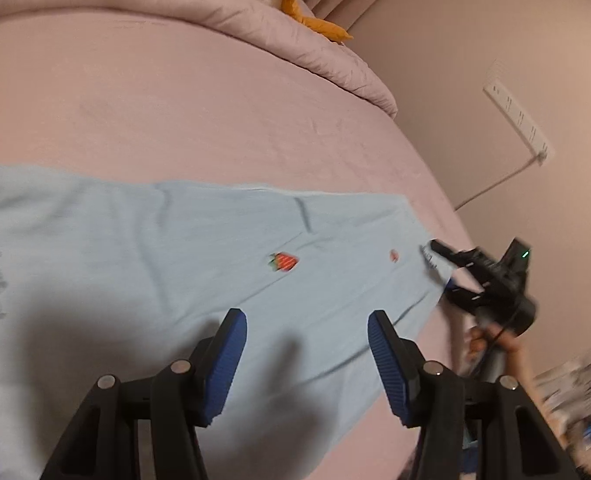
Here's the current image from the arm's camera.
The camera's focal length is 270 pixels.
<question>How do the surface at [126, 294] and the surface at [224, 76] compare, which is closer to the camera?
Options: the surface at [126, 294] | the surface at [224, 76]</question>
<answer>the surface at [126, 294]</answer>
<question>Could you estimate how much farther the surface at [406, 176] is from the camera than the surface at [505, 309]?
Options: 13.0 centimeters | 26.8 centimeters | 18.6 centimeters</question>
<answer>26.8 centimeters</answer>
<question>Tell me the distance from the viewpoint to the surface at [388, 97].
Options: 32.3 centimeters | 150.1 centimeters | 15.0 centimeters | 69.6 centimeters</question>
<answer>69.6 centimeters</answer>
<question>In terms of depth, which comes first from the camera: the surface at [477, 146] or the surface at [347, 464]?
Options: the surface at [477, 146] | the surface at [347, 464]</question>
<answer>the surface at [347, 464]</answer>
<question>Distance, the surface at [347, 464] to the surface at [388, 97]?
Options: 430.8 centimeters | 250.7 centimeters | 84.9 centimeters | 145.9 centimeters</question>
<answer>84.9 centimeters</answer>
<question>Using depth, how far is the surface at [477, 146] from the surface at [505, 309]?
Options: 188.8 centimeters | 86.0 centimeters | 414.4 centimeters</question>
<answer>86.0 centimeters</answer>
